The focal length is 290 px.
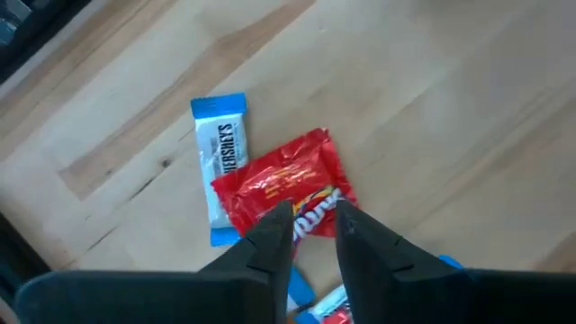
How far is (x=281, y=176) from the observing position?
18.4cm

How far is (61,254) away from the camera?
0.681ft

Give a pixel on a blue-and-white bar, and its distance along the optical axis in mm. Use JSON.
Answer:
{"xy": [220, 148], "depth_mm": 185}

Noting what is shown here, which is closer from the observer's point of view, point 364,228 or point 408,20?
point 364,228

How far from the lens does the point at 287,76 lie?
0.191 metres

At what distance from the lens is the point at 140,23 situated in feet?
0.627

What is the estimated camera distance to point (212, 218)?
18.8cm

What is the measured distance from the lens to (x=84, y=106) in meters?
0.198

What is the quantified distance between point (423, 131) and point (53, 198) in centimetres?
25.9

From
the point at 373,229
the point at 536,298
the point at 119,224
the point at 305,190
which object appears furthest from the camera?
the point at 119,224

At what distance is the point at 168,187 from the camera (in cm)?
20.0

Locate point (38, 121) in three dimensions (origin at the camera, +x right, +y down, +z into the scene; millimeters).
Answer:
(-174, -30, 200)

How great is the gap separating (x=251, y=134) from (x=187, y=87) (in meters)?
0.053

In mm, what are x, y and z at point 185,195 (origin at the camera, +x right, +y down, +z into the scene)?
(-72, 21, 201)

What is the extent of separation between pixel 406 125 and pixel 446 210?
0.208 ft

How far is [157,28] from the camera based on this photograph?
19.1 cm

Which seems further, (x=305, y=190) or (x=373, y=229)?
(x=305, y=190)

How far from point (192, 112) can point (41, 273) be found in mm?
158

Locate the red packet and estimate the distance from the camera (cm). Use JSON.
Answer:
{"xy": [286, 191], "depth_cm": 18.2}
